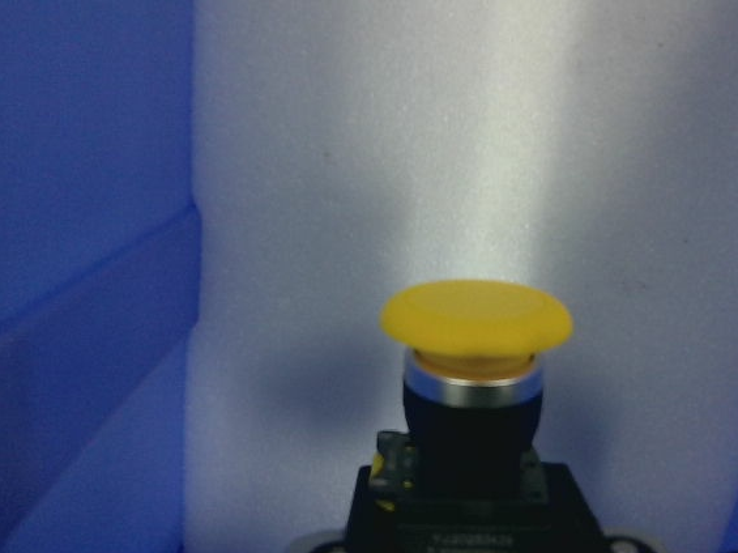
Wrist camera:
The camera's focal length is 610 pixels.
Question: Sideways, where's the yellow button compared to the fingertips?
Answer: 0.3 cm right.

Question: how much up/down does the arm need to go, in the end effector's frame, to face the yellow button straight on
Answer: 5.1 cm up.

